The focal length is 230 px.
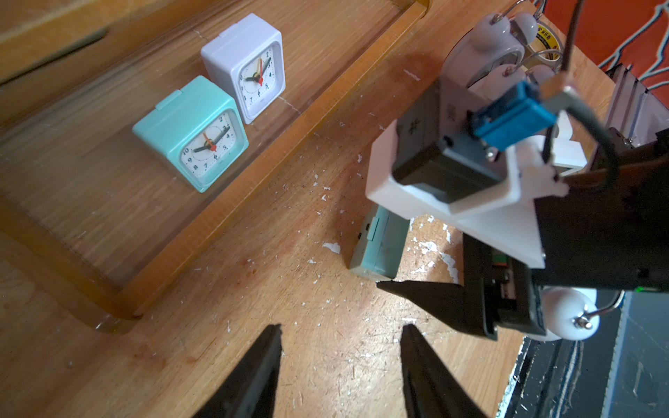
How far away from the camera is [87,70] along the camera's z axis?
8.40 inches

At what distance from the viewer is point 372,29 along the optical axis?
330mm

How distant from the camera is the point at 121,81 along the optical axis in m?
0.225

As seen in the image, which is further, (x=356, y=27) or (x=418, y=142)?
(x=356, y=27)

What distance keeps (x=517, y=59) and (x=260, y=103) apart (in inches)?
11.32

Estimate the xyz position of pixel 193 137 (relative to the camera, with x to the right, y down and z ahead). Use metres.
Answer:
(-0.096, -0.040, 0.155)

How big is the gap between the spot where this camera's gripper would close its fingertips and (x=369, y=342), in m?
0.149

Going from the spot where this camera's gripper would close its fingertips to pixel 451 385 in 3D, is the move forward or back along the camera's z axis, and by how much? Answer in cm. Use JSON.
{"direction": "back", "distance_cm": 2.7}

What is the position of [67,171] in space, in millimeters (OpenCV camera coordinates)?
(-226, -24, 195)

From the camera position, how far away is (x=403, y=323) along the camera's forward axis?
0.770 feet

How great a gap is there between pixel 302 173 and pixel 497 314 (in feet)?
0.639

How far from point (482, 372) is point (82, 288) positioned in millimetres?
345

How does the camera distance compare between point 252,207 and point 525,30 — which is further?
point 525,30

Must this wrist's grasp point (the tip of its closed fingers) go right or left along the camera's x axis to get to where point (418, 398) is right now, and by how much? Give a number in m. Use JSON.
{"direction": "right", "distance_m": 0.027}

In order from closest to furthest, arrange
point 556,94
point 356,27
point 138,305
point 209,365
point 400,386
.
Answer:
point 556,94 → point 138,305 → point 209,365 → point 400,386 → point 356,27

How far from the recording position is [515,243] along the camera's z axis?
0.334 ft

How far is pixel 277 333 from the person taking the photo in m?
0.084

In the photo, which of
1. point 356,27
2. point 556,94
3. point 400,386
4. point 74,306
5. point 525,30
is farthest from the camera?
point 356,27

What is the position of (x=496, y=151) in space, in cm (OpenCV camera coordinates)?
(6.0, -1.8, 8.8)

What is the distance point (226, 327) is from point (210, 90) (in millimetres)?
175

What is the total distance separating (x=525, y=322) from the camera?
0.124m

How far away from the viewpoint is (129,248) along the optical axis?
0.631 ft

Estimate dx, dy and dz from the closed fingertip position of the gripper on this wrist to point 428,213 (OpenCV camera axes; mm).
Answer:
(41, -46, 10)

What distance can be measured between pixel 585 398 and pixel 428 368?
0.352 m

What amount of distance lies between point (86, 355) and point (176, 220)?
104mm

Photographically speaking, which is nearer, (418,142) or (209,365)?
(418,142)

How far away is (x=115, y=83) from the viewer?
22.2cm
